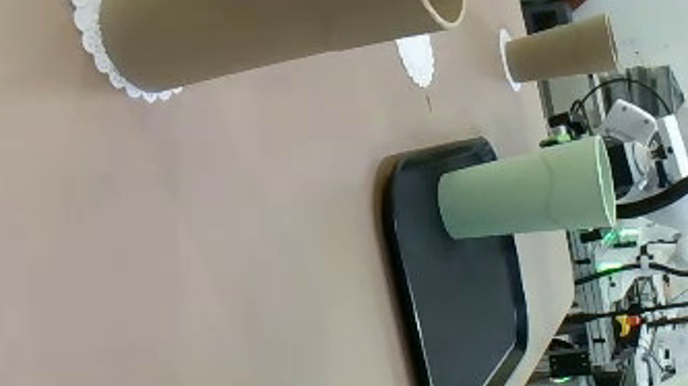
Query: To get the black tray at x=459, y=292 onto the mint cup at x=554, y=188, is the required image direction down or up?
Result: up
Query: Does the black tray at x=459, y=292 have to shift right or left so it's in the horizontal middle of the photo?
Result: left
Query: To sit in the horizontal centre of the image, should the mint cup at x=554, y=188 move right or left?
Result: left
